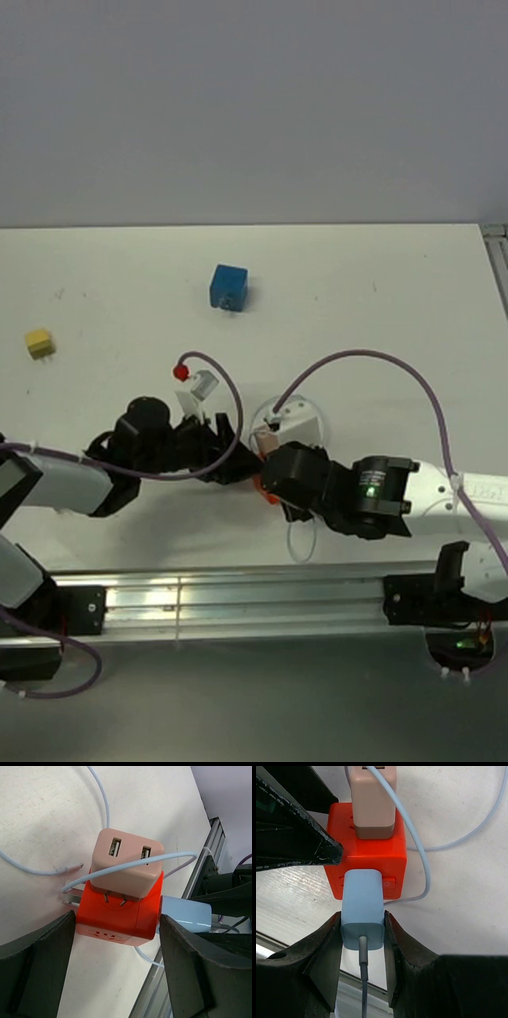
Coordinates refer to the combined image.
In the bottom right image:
The camera sees the light blue plug @ <363, 898> at a depth of 13.0 cm.
Looking through the camera, the point at <369, 922> is about 12.0 cm away.
The estimated depth of the point at <267, 840> from the camera is 10.7 cm.
The estimated depth of the point at <371, 889> from the camera is 13.5 cm.
The point at <425, 821> sits 21.7 cm from the camera.
In this photo, of the point at <485, 839> and the point at <369, 895>, the more distant one is the point at <485, 839>.
The vector from the point at <369, 922> to the light blue plug @ <363, 898> has a length of 1.7 cm.
